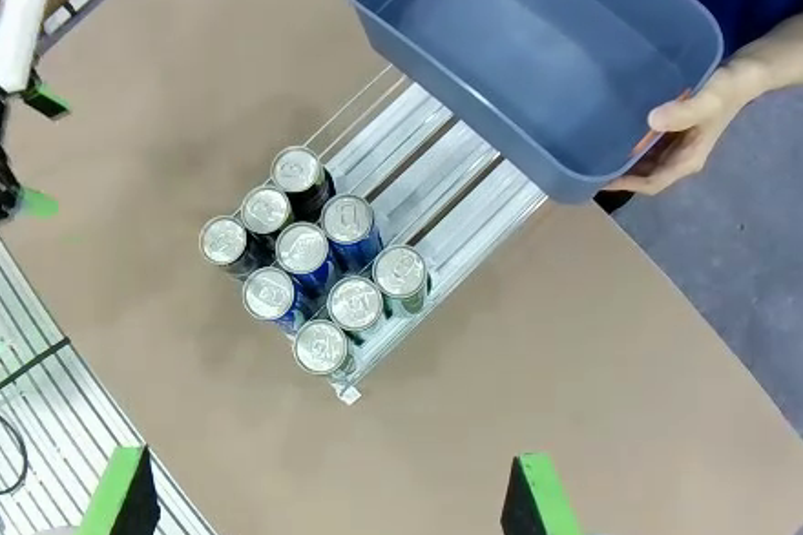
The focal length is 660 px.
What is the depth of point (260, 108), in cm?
83.2
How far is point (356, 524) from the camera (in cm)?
71.5
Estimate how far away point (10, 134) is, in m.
0.895
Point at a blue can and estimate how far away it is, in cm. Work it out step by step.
Location: (303, 247)
Opposite edges: (291, 274), (327, 241)
Span in the image = sqrt((327 - 291)^2 + (274 - 241)^2) = 49 px
Real span: about 4.7 cm
Depth = focal length * real span / span in the image = 660 * 4.7 / 49 = 63.3 cm
